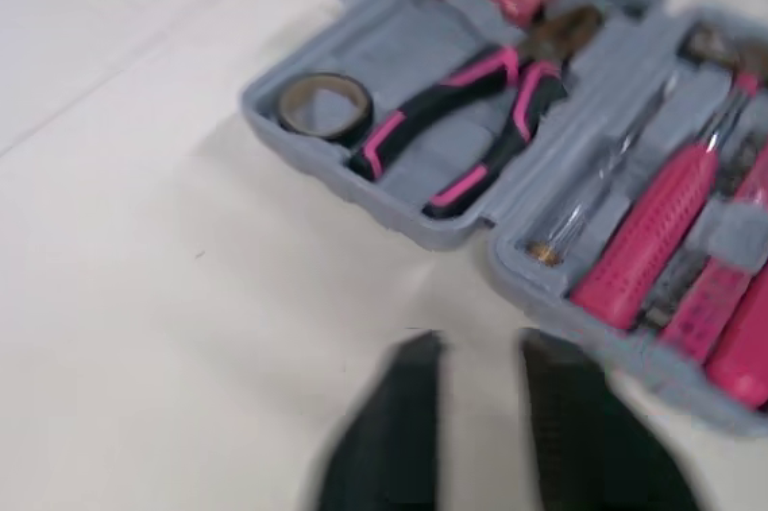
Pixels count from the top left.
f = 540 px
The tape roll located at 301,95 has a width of 0.04 meters.
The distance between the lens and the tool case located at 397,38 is 0.26 meters.
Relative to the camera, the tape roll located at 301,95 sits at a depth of 0.23 meters.
